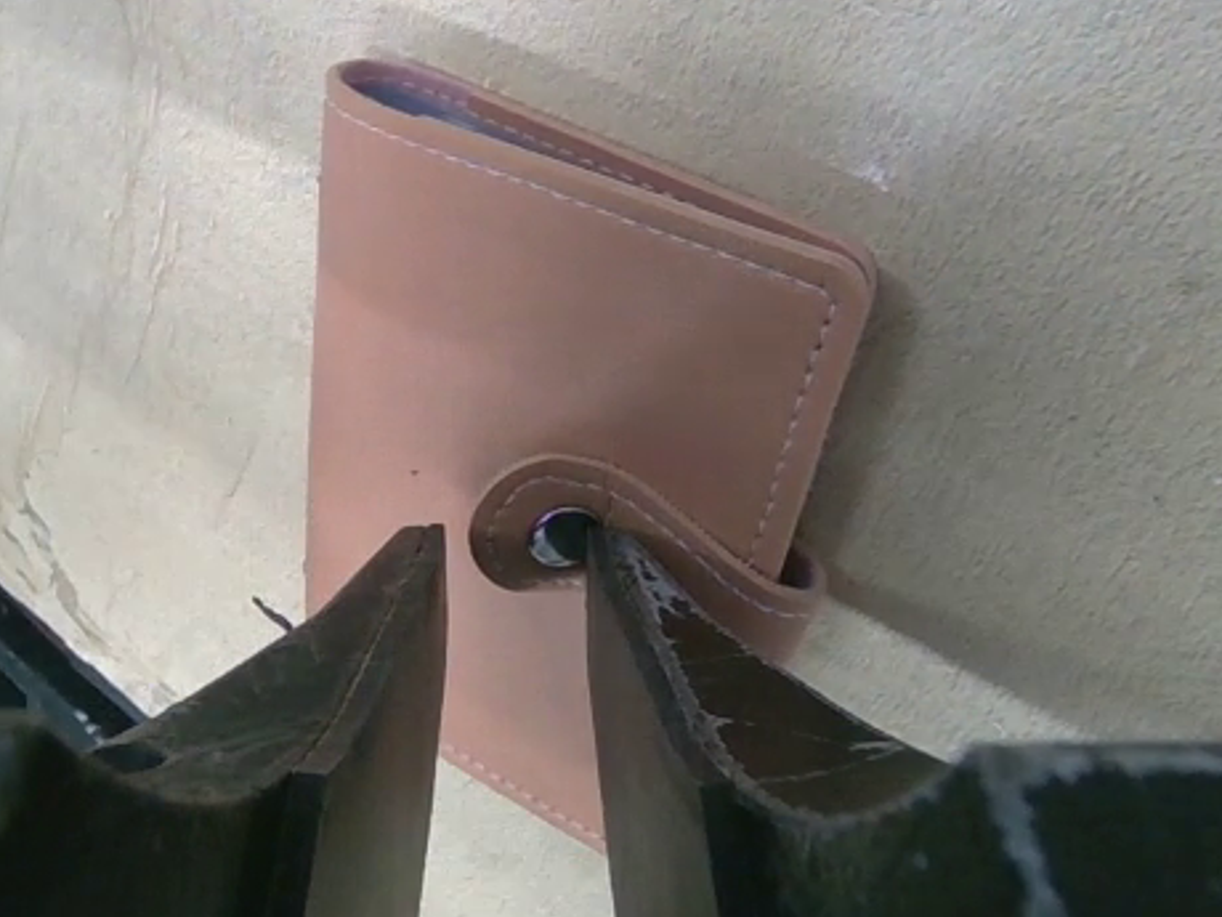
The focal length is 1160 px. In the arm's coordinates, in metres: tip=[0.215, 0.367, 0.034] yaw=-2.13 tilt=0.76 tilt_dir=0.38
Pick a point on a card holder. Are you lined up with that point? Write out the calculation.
Card holder: pixel (593, 322)
Spot straight below the gripper: (532, 548)
Error right in the picture ≈ 0.006 m
Error up in the picture ≈ 0.032 m
Picture right, in the arm's axes = (cos(yaw), sin(yaw)) = (cos(-2.13), sin(-2.13)) = (-0.531, -0.848)
Picture up, in the arm's axes = (-sin(yaw), cos(yaw)) = (0.848, -0.531)
Move = error right × picture right + error up × picture up = 0.006 × (-0.531, -0.848) + 0.032 × (0.848, -0.531) = (0.024, -0.022) m
New position = tip + move = (0.215, 0.367) + (0.024, -0.022) = (0.239, 0.345) m
Distance to move = √(0.024² + (-0.022)²) = 0.033 m
Lined up (within 0.02 m)? 0.033 ≥ 0.02, so no
